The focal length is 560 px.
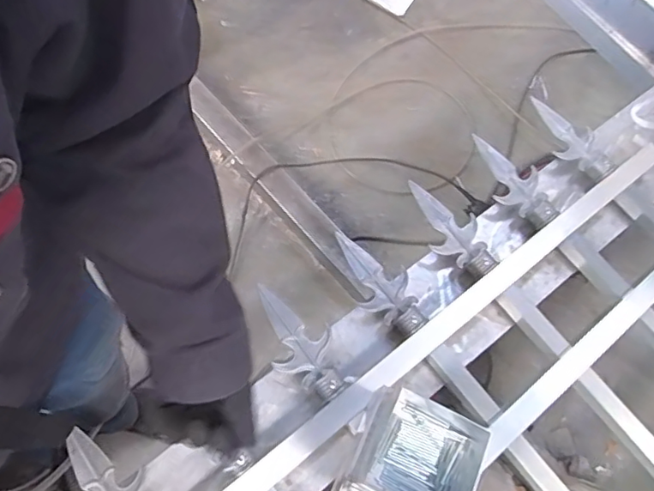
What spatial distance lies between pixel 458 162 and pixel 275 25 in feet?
2.334

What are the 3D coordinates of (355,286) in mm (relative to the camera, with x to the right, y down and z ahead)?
(68, 99, 1349)

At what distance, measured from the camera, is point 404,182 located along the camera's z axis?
151.2 cm

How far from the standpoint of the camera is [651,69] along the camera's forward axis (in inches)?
42.72

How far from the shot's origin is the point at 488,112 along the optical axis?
5.257 ft

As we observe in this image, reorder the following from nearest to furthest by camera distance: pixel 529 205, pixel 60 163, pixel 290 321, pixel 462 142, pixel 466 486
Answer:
1. pixel 60 163
2. pixel 466 486
3. pixel 290 321
4. pixel 529 205
5. pixel 462 142

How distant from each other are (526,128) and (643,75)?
0.452 metres

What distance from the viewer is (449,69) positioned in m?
1.636

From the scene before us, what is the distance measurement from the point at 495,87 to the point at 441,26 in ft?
0.829

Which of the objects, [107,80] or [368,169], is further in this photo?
[368,169]

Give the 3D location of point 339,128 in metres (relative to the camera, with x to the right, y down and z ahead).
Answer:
(0.033, -0.327, 1.555)

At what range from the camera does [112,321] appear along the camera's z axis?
624 millimetres

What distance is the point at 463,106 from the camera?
1616 mm

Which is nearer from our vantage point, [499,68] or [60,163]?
[60,163]

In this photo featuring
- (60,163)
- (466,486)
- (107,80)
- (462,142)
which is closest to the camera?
(107,80)

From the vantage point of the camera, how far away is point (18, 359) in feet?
1.420

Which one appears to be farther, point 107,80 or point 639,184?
point 639,184

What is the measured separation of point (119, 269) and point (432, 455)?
14.64 inches

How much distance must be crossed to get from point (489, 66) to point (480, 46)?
7.3cm

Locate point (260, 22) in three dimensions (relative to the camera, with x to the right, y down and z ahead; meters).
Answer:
(-0.207, -0.688, 1.717)

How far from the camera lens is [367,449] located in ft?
1.926

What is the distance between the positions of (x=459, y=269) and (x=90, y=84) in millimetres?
569

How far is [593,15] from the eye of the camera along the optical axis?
1.104 m
